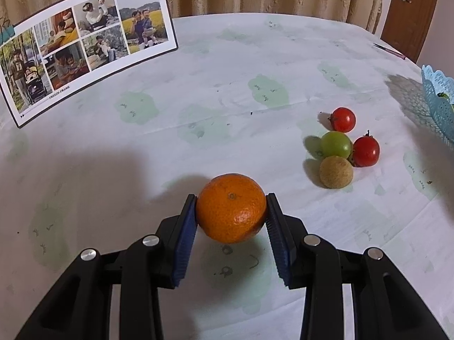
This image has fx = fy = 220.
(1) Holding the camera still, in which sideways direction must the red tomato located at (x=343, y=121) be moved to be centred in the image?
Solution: left
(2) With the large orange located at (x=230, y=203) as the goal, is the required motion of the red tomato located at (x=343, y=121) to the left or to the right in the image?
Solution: left
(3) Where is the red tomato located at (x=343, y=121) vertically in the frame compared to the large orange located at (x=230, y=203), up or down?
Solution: up
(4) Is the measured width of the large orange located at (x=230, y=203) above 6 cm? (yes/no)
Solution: No
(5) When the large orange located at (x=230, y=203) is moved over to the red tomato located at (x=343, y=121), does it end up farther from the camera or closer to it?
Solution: farther
